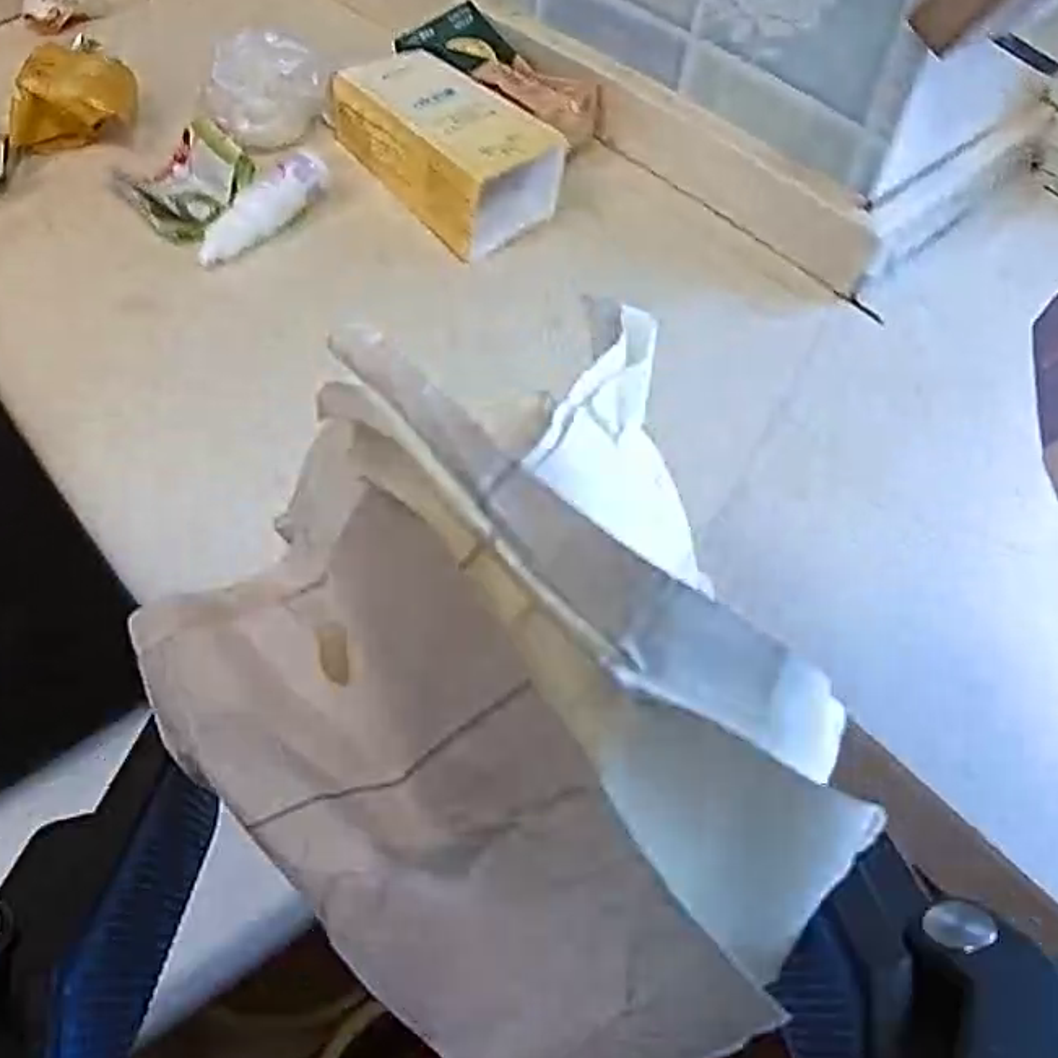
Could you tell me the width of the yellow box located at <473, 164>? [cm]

6.6 cm

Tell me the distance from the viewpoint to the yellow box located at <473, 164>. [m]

0.415 m

